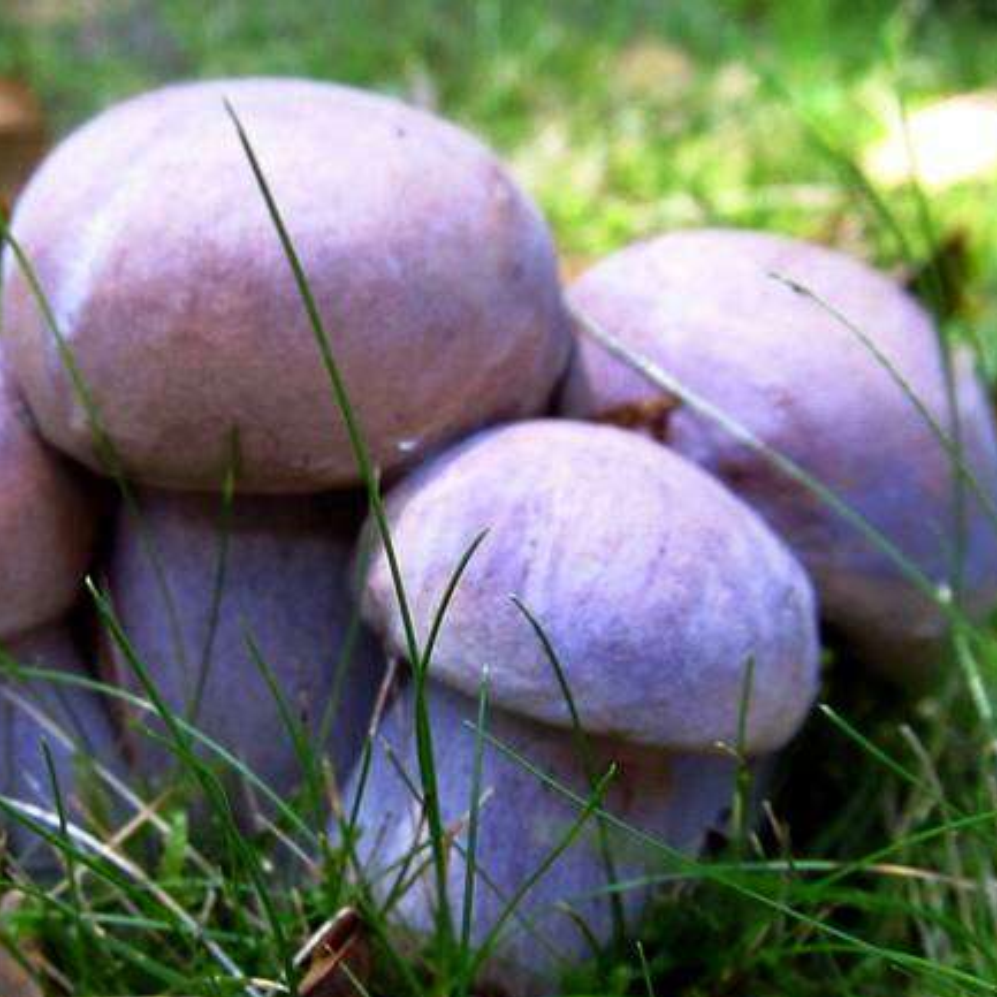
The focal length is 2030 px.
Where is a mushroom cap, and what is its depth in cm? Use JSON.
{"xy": [240, 309], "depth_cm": 26.0}
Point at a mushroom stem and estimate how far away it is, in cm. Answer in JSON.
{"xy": [526, 834], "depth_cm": 26.9}
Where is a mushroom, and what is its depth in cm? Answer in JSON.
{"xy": [622, 652], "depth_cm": 24.9}
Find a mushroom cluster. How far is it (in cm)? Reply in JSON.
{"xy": [279, 549], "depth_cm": 29.4}
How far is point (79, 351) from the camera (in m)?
0.27
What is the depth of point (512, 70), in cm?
55.3
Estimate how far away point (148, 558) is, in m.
0.30
